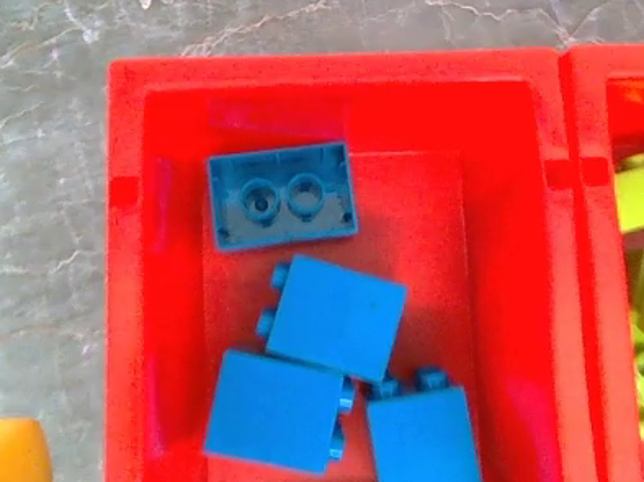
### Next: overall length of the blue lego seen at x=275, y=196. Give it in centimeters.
4.8 cm

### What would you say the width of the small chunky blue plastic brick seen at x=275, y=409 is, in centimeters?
3.9 cm

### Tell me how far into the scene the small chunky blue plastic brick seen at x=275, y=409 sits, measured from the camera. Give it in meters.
0.197 m

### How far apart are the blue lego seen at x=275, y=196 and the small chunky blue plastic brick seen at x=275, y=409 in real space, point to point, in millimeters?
70 mm

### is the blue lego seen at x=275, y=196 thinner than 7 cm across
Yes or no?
Yes

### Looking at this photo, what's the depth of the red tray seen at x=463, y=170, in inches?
9.5 in

